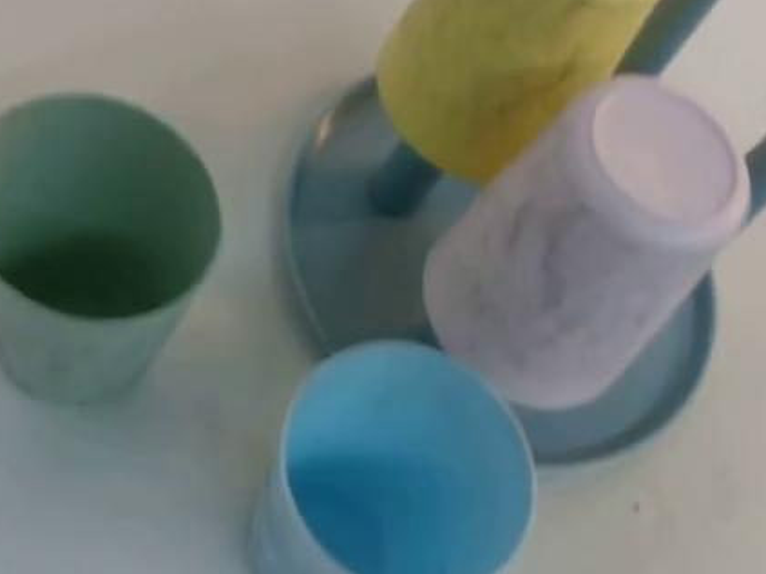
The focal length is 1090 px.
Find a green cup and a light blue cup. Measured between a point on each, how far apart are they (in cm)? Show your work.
Green cup: pixel (89, 201), depth ≈ 39.1 cm
Light blue cup: pixel (399, 491), depth ≈ 39.2 cm
Offset in the image plane ≈ 15.2 cm
Depth offset = 39.2 - 39.1 = 0.1 cm
Total distance = sqrt(offset in the image plane^2 + depth offset^2) = sqrt(15.2^2 + 0.1^2) = 15.2 cm
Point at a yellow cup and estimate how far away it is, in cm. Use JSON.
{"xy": [497, 46], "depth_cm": 35.7}
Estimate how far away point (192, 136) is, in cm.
48.6
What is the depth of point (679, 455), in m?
0.473
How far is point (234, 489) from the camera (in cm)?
41.5
